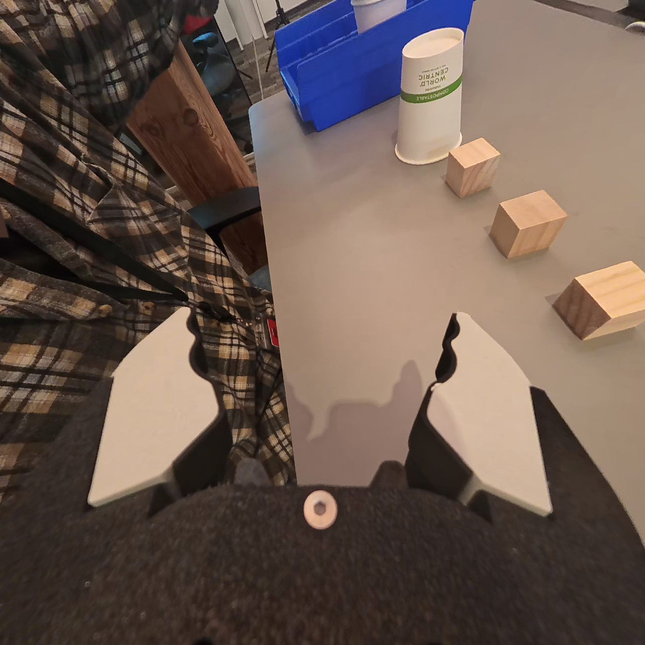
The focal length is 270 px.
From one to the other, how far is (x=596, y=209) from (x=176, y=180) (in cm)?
88.6

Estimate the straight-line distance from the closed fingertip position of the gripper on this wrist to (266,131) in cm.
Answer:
56.9

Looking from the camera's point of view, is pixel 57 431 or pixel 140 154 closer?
pixel 57 431

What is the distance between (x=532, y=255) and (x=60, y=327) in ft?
1.38

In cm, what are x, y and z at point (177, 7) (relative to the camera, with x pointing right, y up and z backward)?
(-19.7, 42.6, -36.6)

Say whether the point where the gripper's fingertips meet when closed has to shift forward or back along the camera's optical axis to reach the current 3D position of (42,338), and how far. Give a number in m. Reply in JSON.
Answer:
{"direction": "forward", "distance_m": 0.057}

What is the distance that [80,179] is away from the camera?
0.26 metres

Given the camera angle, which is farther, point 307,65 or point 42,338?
point 307,65

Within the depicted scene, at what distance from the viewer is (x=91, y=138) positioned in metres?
0.30

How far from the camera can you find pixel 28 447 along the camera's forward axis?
187mm

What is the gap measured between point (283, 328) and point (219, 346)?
4.00 inches

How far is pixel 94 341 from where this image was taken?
0.748ft

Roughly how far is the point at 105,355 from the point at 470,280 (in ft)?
1.13

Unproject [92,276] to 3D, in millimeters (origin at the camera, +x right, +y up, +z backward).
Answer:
(-208, 42, -245)

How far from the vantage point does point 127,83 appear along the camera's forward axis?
34.4cm

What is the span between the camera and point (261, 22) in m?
3.47

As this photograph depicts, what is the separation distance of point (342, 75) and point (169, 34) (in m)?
0.25

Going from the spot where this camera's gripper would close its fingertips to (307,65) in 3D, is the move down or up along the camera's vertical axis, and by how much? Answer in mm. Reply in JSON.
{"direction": "up", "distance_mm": 374}

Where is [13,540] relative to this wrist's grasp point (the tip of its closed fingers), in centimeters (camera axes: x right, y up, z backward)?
(-5.4, -4.8, 9.6)

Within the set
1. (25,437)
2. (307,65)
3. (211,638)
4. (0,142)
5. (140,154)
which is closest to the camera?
(211,638)

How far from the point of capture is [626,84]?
337 millimetres

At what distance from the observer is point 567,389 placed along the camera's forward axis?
0.675 feet

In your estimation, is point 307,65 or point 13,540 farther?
point 307,65

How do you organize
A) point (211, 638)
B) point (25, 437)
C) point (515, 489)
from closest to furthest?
point (211, 638) < point (515, 489) < point (25, 437)

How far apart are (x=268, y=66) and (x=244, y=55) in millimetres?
862

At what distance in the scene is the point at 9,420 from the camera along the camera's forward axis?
0.594 feet

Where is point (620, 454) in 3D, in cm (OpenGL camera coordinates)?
(19.9, -8.8, -18.1)
